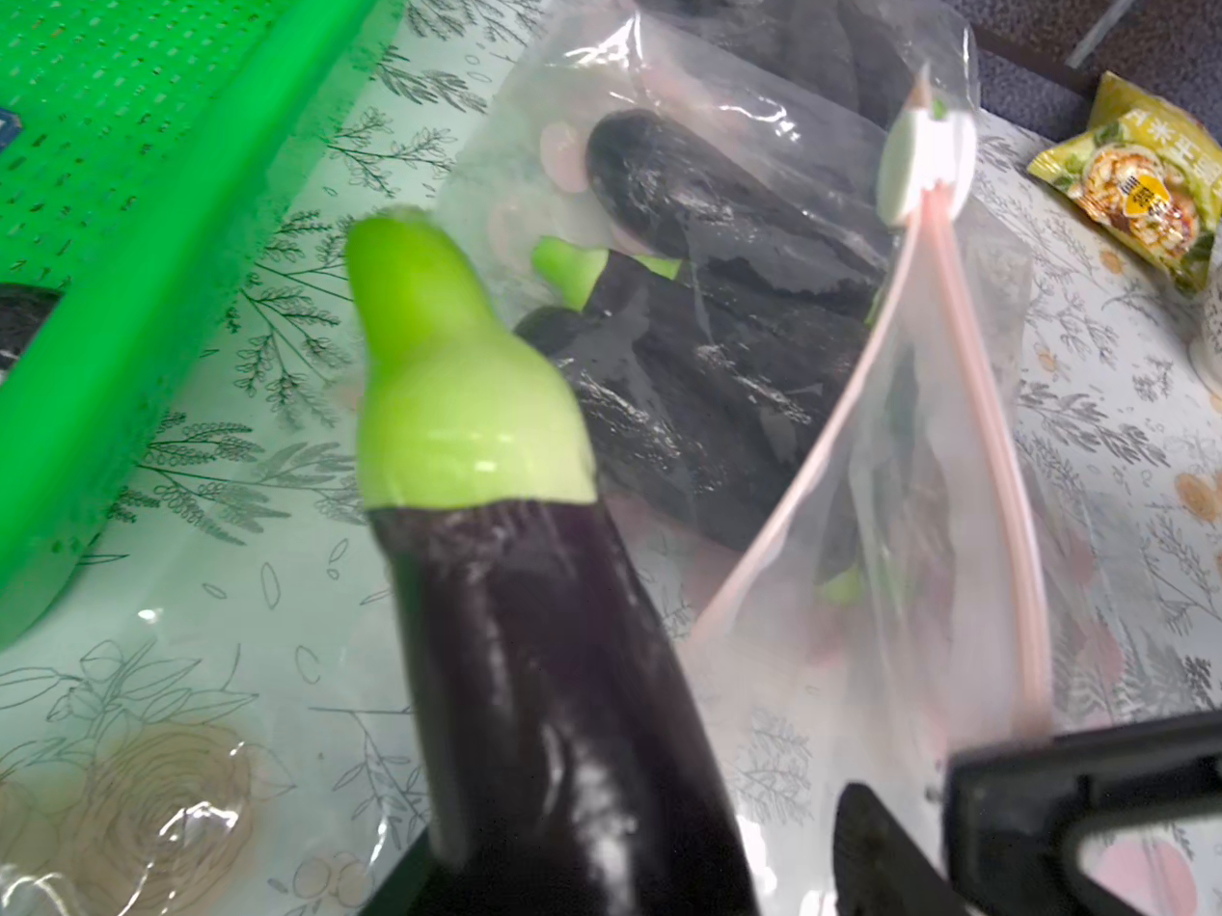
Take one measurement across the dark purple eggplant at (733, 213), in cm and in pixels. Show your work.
True span ≈ 4.6 cm
Edge pixels: (701, 276), (753, 177)
Span in the image = √((753 - 701)² + (276 - 177)²) = 112 px
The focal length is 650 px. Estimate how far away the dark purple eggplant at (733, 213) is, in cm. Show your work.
Distance from the camera = focal length × true span / span in the image = 650 × 4.6 / 112 = 26.7 cm
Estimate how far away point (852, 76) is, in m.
0.33
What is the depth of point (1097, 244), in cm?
43.9
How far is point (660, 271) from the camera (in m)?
0.25
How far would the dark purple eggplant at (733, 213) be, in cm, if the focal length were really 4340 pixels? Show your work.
Distance from the camera = focal length × true span / span in the image = 4340 × 4.6 / 112 = 178.2 cm
